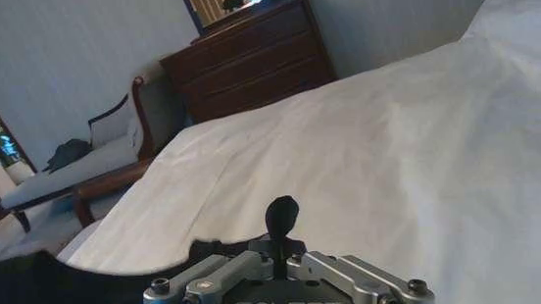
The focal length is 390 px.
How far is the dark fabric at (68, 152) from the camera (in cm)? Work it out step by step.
Actual size ≈ 39.8 cm
Endpoints: (48, 162), (88, 143)
Apparent size = √((88 − 48)² + (162 − 143)²) = 44 px
Distance = focal length × actual size / apparent size = 390 × 39.8 / 44 = 352.8 cm
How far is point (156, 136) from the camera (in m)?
2.913
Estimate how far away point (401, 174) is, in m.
0.579
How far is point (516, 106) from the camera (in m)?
0.617
